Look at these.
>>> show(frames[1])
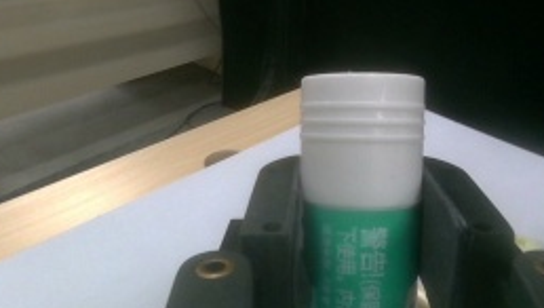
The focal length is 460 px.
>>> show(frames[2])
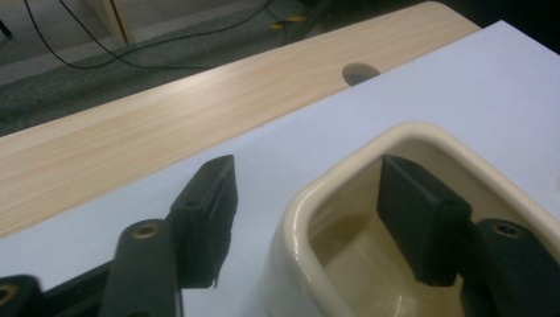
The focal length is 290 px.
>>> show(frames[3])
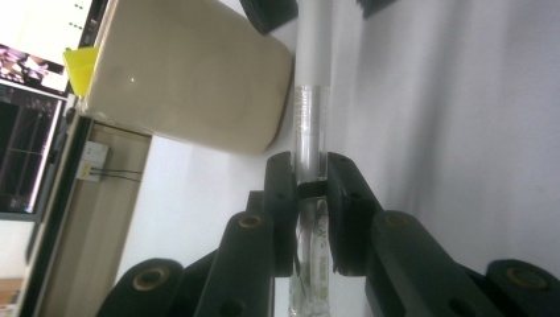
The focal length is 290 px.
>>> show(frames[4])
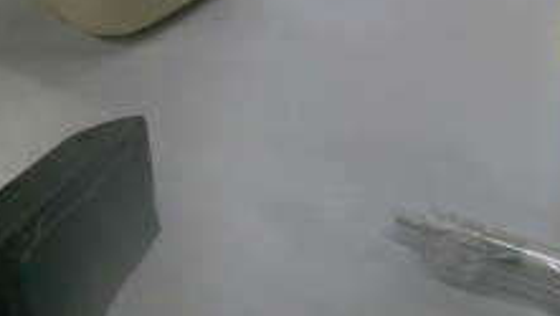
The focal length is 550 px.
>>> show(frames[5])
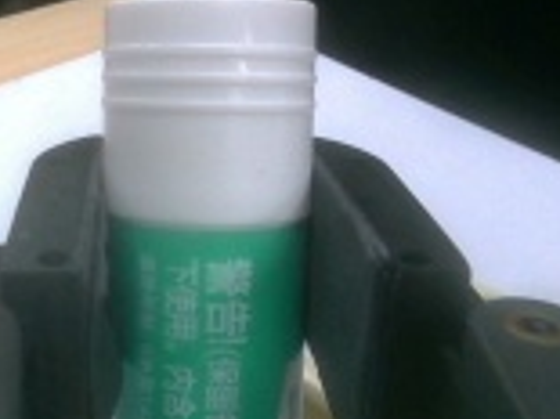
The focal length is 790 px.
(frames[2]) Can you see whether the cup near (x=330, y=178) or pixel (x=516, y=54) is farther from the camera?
Pixel (x=516, y=54), I'd say.

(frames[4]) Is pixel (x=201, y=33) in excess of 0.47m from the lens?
No.

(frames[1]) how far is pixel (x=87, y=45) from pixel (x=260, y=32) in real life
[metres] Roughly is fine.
About 0.6m apart.

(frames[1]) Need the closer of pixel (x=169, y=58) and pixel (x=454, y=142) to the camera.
The closer one is pixel (x=454, y=142).

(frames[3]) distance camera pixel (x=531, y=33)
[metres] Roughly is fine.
The depth is 0.1m.

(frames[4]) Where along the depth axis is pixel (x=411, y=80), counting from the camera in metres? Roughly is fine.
Depth: 0.2m.

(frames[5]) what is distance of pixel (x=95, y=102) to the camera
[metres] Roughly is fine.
0.4m from the camera.

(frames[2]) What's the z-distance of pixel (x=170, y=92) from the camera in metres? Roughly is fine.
Looks like 0.3m.

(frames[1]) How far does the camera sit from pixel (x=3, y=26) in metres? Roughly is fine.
1.3m from the camera.

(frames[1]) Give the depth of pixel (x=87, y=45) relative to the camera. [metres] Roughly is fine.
1.5m from the camera.

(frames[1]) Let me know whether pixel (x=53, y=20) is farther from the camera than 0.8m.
Yes.

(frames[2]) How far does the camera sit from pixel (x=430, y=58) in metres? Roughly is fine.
Looks like 0.3m.

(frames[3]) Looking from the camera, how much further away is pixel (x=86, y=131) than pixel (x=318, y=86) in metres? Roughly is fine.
The gap is 1.1m.

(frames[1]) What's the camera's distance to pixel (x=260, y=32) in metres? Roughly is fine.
Close to 1.5m.

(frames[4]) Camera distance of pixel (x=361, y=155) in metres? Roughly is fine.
Around 0.2m.

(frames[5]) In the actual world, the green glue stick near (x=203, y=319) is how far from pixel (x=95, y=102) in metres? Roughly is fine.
About 0.4m apart.

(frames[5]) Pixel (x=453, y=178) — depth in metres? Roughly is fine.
Estimated at 0.5m.

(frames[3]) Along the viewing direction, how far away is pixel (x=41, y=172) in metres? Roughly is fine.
1.6m from the camera.

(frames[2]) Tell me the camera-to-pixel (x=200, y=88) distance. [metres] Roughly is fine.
0.3m, roughly.

